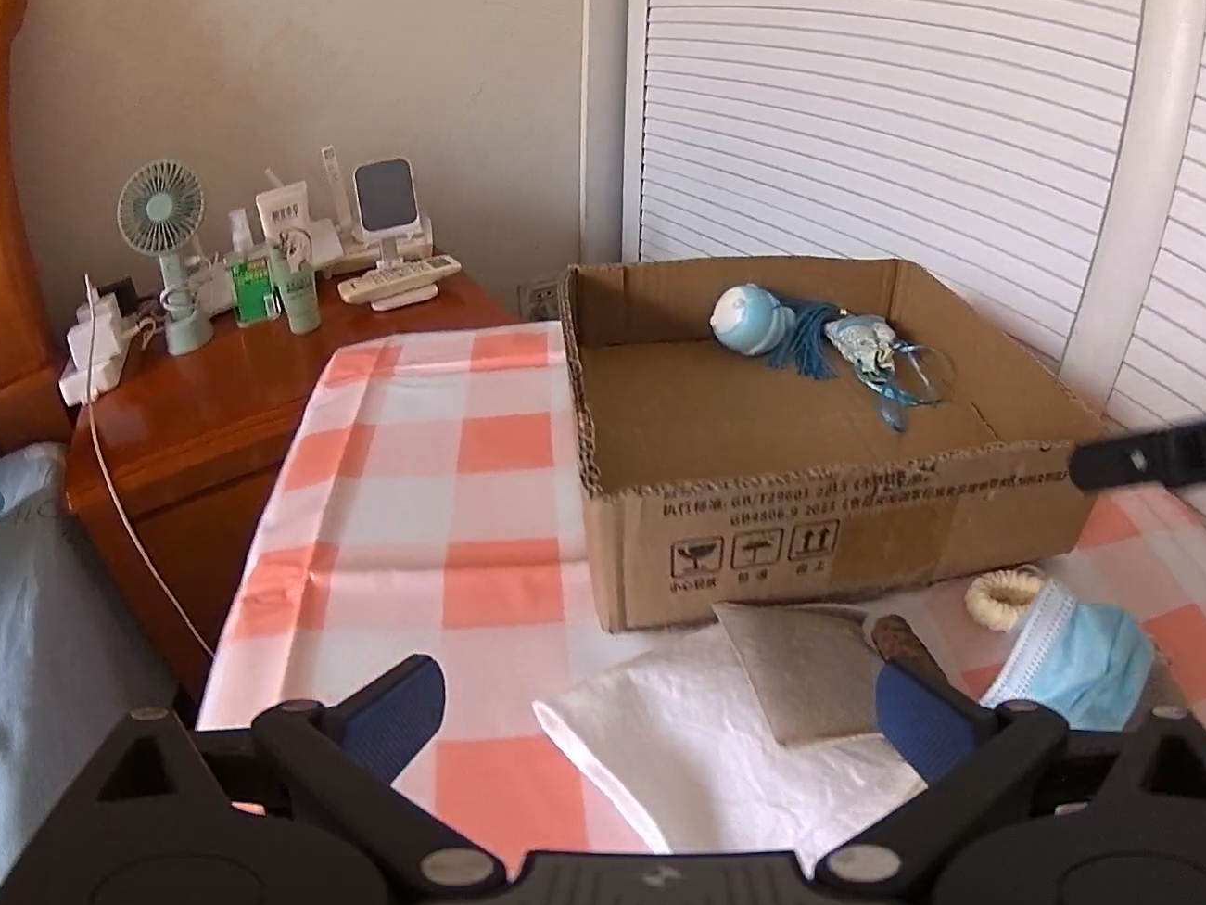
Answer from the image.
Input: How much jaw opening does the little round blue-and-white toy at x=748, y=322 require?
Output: 4.7 centimetres
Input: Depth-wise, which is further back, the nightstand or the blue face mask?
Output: The nightstand
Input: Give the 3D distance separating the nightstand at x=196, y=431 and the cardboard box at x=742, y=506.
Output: 48.5 centimetres
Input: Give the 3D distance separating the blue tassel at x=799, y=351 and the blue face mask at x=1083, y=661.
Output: 29.3 centimetres
